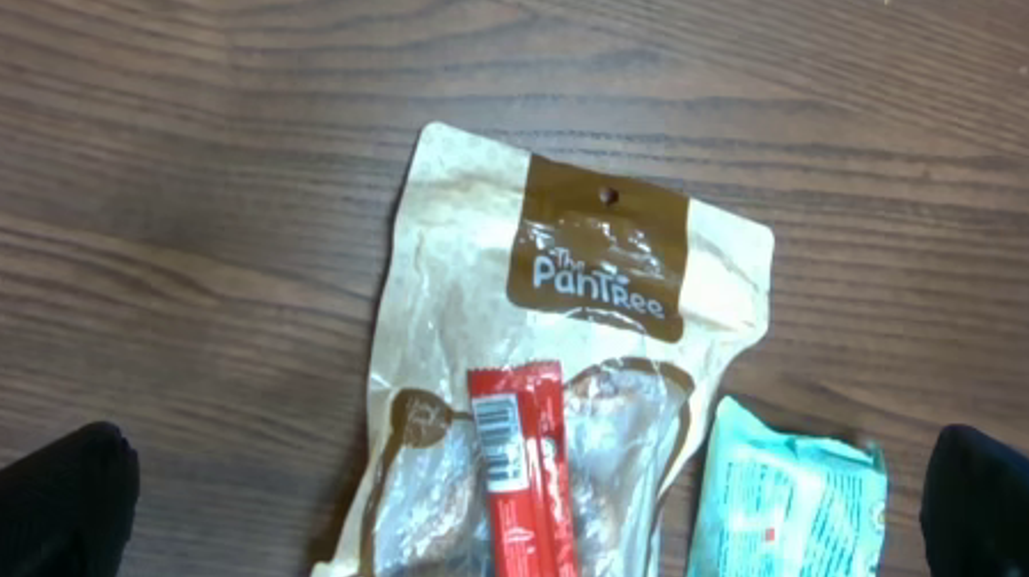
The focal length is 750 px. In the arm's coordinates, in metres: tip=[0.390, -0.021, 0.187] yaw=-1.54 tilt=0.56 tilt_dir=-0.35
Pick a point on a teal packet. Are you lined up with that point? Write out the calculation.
Teal packet: at (796, 488)
Spot straight below the gripper: (405, 327)
Error right in the image ≈ 0.029 m
Error up in the image ≈ 0.000 m
Image right, in the arm's axes = (cos(yaw), sin(yaw)) = (cos(-1.54), sin(-1.54)) = (0.031, -1.000)
Image up, in the arm's axes = (-sin(yaw), cos(yaw)) = (1.000, 0.031)
Move = error right × image right + error up × image up = 0.029 × (0.031, -1.000) + 0.000 × (1.000, 0.031) = (0.001, -0.029) m
Target = tip + move = (0.390, -0.021) + (0.001, -0.029) = (0.391, -0.050) m
Distance to move = √(0.001² + (-0.029)²) = 0.029 m
Lined up (within 0.02 m)? 0.029 ≥ 0.02, so no
